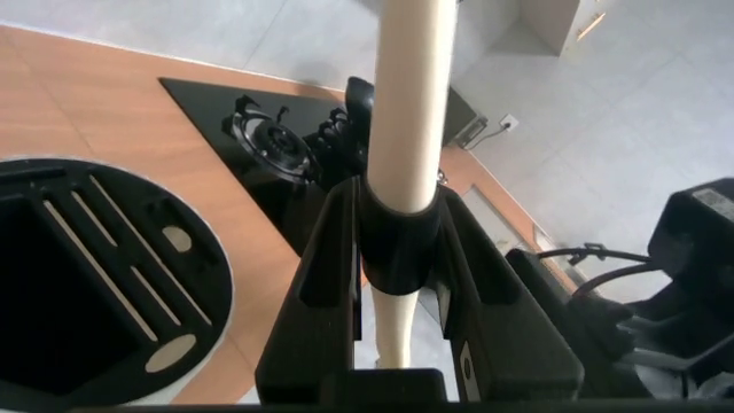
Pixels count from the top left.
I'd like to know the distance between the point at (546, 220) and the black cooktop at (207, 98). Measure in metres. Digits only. 1.69
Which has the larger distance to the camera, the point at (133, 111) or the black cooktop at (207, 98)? black cooktop at (207, 98)
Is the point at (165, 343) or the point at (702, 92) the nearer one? point at (165, 343)
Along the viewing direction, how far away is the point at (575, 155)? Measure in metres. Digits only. 1.79
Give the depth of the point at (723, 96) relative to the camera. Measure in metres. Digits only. 1.53
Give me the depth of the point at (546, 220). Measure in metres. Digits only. 1.87
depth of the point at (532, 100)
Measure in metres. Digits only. 1.83
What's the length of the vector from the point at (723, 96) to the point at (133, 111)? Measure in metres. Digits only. 2.09
